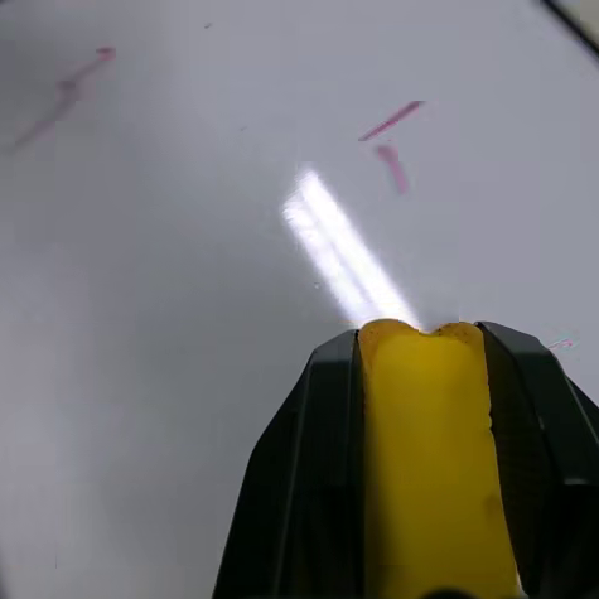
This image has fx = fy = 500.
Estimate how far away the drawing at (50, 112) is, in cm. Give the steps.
True size ≈ 4.1 cm
Opposite edges: (20, 149), (105, 46)
Size in pixels = sqrt((105 - 20)^2 + (149 - 46)^2) = 134 px
Distance = focal length * true size / size in pixels = 500 * 4.1 / 134 = 15.3 cm
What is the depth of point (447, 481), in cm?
8.0
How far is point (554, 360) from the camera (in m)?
0.080
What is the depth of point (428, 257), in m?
0.135
